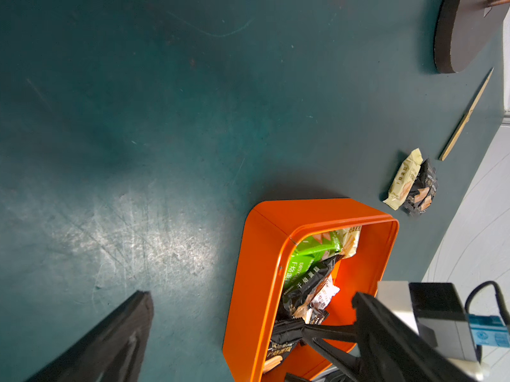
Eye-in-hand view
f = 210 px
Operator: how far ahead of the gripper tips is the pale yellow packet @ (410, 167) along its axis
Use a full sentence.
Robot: The remaining forward travel before the fingers are even with the pale yellow packet @ (410, 167) is 9.3 in.
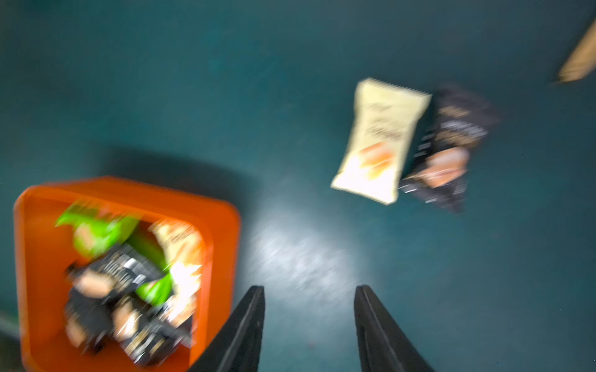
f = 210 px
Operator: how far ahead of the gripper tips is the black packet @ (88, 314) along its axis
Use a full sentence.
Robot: The remaining forward travel before the fingers are even with the black packet @ (88, 314) is 2.7 in.
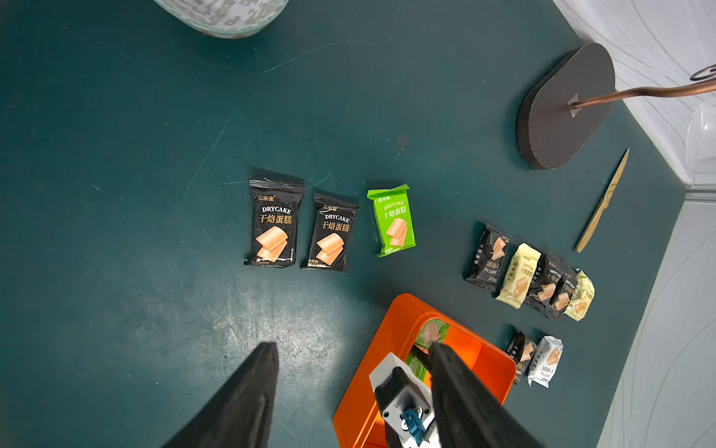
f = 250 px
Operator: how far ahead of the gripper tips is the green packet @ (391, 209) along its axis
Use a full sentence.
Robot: The remaining forward travel before the fingers are even with the green packet @ (391, 209) is 7.8 in.
